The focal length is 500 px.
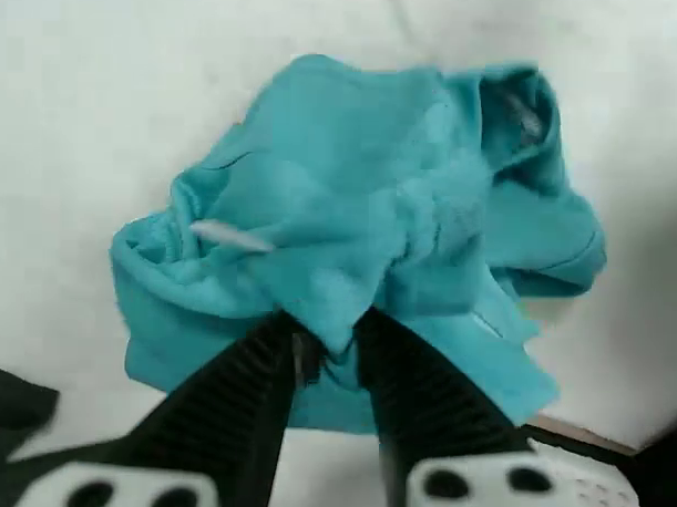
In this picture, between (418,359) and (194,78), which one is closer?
(418,359)

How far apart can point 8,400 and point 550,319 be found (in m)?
0.300

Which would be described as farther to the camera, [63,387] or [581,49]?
[63,387]

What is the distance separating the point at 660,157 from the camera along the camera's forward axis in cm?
23.1

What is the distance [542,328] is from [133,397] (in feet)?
0.751

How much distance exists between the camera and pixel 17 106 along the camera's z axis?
0.899ft

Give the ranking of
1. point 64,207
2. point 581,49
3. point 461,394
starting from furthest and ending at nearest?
point 64,207 > point 581,49 > point 461,394

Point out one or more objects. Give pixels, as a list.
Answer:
- teal shirt (366,228)

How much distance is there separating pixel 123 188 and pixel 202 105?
62mm

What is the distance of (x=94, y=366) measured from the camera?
0.291 m

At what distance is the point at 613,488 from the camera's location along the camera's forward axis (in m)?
0.247

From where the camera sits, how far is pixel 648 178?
23.4cm

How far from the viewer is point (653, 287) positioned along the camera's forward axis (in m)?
0.242

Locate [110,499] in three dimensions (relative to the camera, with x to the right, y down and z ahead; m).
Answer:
(-0.032, 0.035, 0.071)

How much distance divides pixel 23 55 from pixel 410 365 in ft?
0.916

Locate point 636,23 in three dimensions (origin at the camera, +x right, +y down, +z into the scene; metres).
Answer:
(0.134, -0.104, 0.224)

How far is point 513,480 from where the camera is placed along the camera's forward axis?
0.247 ft

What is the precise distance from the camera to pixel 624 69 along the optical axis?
0.228m
